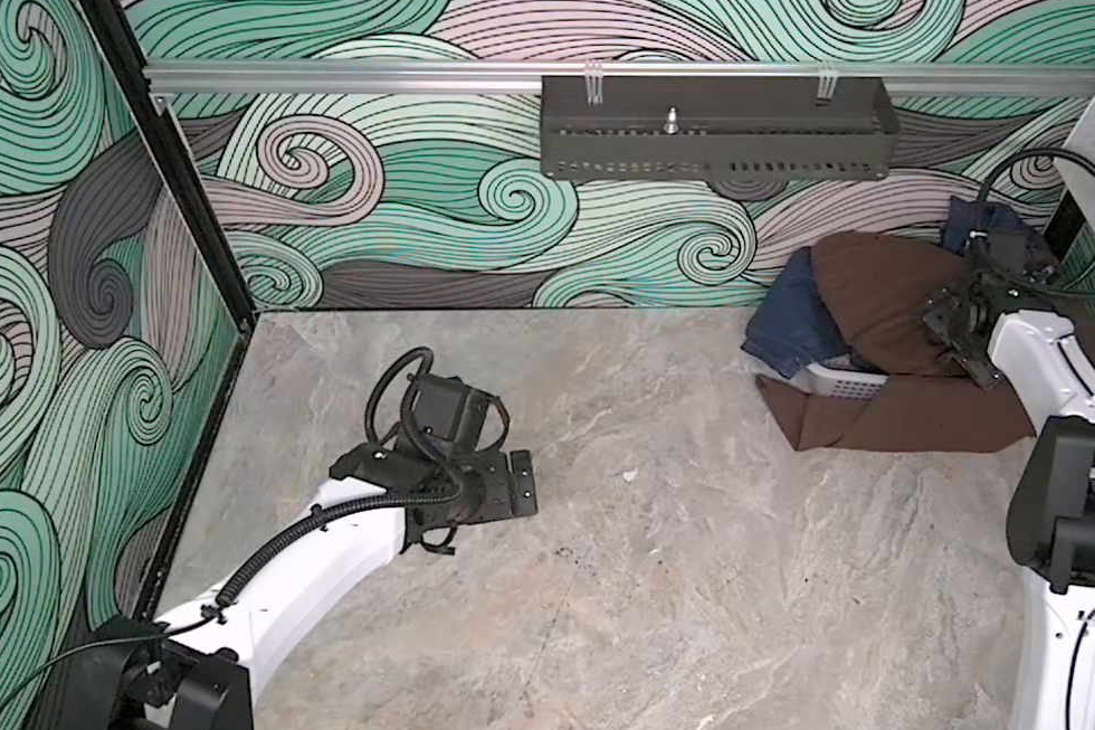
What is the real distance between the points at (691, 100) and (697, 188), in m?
0.19
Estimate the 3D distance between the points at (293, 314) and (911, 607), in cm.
96.4
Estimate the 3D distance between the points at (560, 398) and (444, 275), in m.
0.28
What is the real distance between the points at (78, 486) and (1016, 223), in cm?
123.2
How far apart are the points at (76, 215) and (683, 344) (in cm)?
78.0
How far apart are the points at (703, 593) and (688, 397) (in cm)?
30.0
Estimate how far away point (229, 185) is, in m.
1.12
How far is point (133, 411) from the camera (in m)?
0.99
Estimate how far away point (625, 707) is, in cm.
86.5
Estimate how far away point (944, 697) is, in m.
0.88
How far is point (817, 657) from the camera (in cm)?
90.3
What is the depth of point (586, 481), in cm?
105.5
